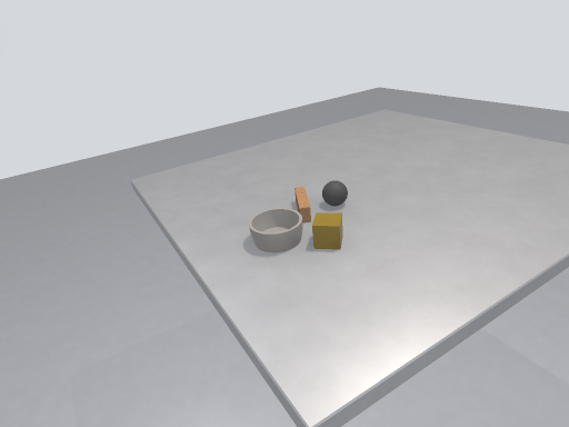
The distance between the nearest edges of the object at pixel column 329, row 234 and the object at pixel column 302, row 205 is 51 millimeters.
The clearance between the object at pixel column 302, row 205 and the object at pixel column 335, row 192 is 33 millimeters.
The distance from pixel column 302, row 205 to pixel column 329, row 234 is 118 millimeters.
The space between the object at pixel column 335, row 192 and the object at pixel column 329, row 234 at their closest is 96 millimeters.
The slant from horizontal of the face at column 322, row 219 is 0°.
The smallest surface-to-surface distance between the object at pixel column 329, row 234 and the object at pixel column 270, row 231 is 23 millimeters.
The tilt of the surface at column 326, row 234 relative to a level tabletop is 90°.
